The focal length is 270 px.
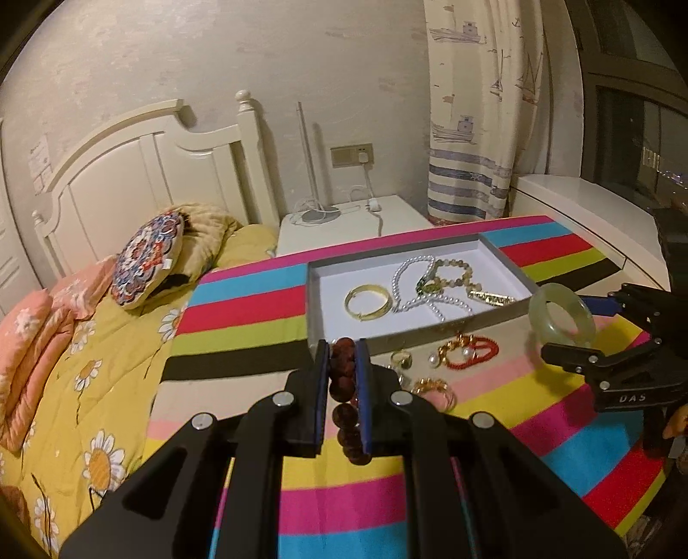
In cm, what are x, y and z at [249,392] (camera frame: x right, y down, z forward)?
(-10.0, 11.7, 25.4)

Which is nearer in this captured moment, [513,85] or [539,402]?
[539,402]

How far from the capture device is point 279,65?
2.432ft

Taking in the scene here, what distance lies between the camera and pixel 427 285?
346 mm

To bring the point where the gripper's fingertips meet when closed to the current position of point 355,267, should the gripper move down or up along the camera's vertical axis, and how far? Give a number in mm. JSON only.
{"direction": "up", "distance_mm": 58}

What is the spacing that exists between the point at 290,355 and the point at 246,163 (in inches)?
34.62

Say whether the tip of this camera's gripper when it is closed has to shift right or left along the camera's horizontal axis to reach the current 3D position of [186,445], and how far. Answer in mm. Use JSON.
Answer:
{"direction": "left", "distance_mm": 40}

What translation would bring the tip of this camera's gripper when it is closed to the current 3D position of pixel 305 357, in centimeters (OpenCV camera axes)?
(-4.1, 4.9, 15.7)

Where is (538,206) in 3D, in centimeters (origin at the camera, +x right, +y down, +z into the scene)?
(51.6, -20.2, 53.7)

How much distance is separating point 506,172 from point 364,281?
51.3cm

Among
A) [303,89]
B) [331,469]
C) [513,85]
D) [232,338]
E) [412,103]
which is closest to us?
[331,469]

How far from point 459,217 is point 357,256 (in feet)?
1.98

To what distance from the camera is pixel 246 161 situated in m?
0.90

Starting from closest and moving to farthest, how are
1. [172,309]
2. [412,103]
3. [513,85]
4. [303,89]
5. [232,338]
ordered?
[232,338] < [513,85] < [172,309] < [303,89] < [412,103]

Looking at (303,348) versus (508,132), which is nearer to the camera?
(303,348)

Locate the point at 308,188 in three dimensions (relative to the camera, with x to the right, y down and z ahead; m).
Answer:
(-0.145, -0.397, 1.060)

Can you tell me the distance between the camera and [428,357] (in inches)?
10.35

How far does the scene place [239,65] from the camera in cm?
70.9

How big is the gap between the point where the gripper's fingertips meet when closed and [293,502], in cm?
15.2

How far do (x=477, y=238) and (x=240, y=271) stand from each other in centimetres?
42.7

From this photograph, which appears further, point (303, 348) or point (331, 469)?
point (303, 348)

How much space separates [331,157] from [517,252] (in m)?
0.84

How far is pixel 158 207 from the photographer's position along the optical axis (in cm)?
92.6

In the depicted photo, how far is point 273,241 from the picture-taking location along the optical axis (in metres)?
0.92

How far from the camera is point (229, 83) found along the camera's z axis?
74.6 cm

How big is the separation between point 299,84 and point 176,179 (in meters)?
0.62

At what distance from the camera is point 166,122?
0.73m
